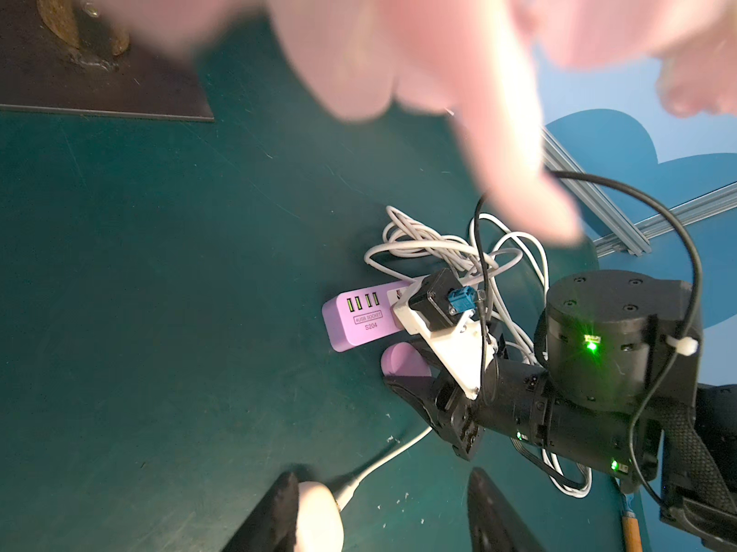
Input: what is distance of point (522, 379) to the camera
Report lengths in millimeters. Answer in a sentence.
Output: Point (522, 379) sits 225 mm from the camera.
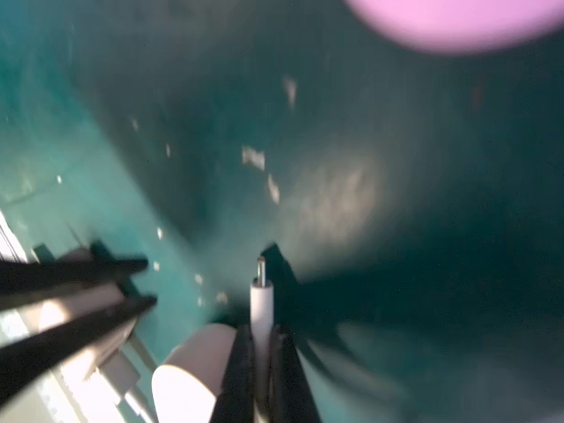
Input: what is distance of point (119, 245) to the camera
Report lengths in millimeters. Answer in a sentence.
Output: Point (119, 245) sits 139 mm from the camera.
